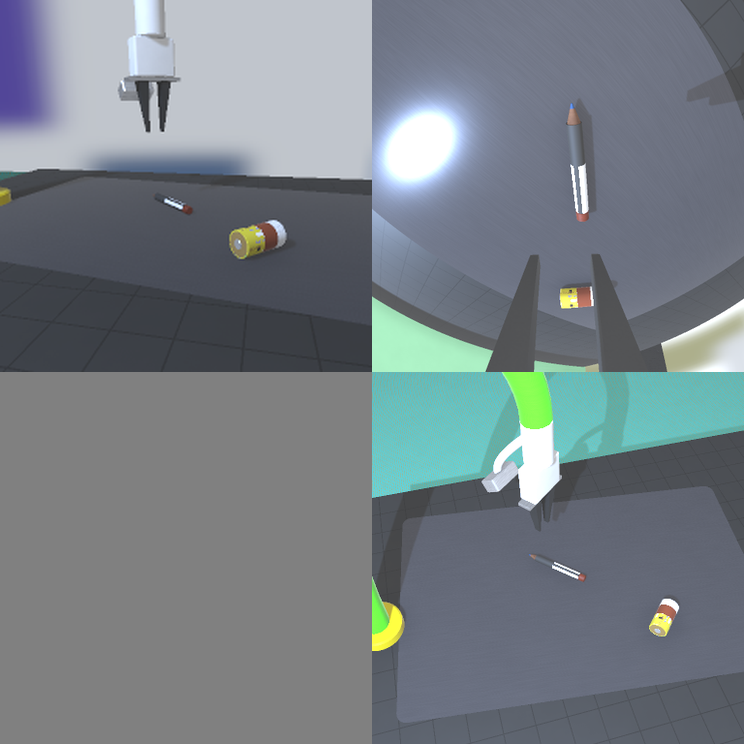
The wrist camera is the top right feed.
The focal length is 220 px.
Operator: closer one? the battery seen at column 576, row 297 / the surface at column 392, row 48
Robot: The surface at column 392, row 48.
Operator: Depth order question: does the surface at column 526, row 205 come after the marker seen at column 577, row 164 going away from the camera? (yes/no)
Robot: Yes.
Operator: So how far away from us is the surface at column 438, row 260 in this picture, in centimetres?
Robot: About 30.4 centimetres.
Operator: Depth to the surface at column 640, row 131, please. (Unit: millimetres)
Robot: About 188 millimetres.
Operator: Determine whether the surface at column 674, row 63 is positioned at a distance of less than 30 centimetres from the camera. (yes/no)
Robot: Yes.
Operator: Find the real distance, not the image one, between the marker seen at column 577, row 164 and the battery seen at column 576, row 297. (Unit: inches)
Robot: About 8.7 inches.
